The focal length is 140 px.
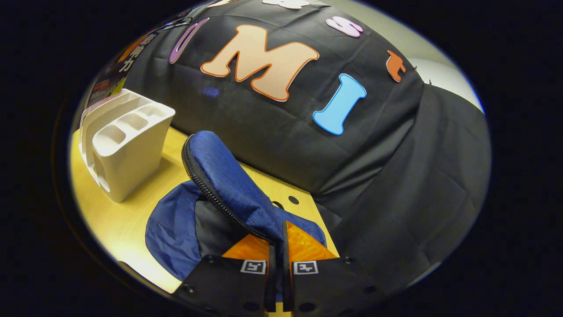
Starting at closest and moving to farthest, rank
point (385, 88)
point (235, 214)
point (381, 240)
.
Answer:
point (235, 214) → point (385, 88) → point (381, 240)

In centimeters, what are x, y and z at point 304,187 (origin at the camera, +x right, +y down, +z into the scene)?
(10.4, 13.2, 64.9)

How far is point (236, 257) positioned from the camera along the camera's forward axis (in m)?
0.071

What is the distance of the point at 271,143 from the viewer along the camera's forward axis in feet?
1.762

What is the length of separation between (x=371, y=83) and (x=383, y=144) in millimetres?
351

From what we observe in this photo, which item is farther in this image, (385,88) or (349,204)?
(349,204)

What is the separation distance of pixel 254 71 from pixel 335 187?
2.225ft

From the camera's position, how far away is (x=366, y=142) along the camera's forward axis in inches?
22.50

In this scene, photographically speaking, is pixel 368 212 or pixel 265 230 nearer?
pixel 265 230

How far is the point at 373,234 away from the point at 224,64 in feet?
3.708

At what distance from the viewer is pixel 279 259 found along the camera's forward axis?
0.074m

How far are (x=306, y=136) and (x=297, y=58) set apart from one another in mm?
350

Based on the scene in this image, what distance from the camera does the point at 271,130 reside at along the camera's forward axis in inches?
20.15

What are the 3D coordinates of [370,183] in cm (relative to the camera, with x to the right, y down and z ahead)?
(51.7, 14.2, 70.6)

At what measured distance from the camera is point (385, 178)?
0.641 meters

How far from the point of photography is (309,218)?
48.8 centimetres

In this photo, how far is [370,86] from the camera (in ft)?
1.475

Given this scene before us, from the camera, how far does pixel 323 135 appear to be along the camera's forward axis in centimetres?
53.8

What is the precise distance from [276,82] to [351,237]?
96.1cm

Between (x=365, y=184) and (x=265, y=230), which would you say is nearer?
(x=265, y=230)

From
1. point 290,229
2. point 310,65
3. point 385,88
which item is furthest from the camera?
point 385,88

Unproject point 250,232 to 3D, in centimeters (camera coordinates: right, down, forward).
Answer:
(-2.5, 6.4, 9.9)

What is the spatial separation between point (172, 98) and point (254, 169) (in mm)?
511
